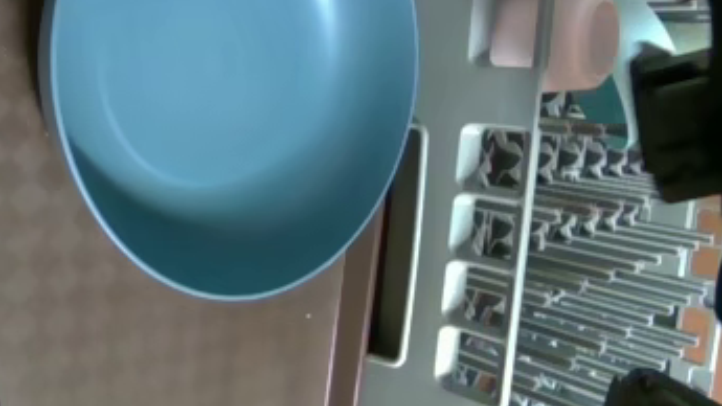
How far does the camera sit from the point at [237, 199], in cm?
approx. 33.7 centimeters
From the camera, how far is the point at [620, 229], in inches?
approx. 23.9 inches
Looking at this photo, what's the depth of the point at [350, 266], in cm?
approx. 42.2 centimeters
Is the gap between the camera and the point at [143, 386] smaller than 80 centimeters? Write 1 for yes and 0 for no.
1
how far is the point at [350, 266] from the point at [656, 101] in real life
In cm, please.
approx. 19.4 centimeters
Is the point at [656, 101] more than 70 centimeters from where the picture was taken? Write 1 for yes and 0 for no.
0
